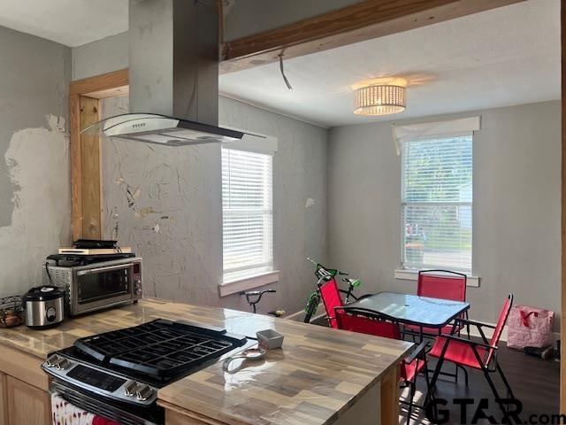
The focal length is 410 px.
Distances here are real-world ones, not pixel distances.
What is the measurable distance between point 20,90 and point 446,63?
8.80 feet

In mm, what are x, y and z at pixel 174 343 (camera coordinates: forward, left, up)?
(1762, 461, -555)

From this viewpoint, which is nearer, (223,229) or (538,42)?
(538,42)

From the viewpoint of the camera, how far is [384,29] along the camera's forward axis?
1.57m

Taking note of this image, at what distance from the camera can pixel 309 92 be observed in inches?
144

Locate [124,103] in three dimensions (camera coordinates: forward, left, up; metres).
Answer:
(2.97, 1.14, 0.78)

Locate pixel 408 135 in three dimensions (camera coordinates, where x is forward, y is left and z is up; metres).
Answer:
(4.84, -1.46, 0.89)

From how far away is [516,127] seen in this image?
429cm

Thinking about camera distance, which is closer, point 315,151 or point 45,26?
point 45,26

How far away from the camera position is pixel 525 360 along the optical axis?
380cm

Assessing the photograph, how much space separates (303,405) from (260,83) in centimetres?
274

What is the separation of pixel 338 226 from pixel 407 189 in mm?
1012

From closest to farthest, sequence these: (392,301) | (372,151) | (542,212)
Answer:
(392,301) < (542,212) < (372,151)

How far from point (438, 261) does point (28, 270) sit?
4056 mm

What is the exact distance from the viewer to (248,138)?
3.93 metres

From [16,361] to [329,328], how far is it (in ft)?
4.66

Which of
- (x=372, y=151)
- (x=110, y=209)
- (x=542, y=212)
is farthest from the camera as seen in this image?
(x=372, y=151)

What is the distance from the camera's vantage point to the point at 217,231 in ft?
12.1

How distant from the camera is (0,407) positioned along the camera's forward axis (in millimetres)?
1932

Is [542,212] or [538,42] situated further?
[542,212]

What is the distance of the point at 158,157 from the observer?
125 inches

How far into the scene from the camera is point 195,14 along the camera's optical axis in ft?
6.11

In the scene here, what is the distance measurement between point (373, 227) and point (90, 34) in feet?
12.4
